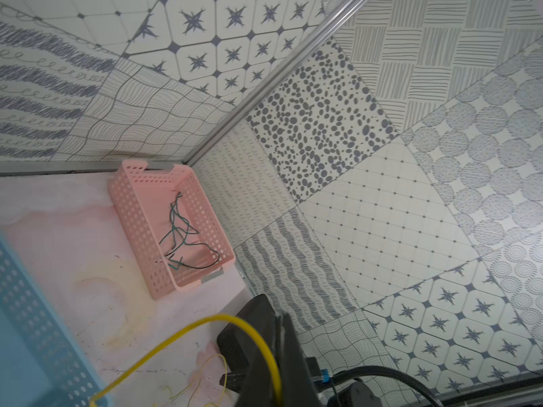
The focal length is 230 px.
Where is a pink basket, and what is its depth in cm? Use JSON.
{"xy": [138, 216], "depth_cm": 47.3}
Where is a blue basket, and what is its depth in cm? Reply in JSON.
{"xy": [22, 365], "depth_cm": 29.7}
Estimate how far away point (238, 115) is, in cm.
73.5
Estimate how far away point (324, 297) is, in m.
0.74
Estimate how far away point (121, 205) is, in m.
0.49
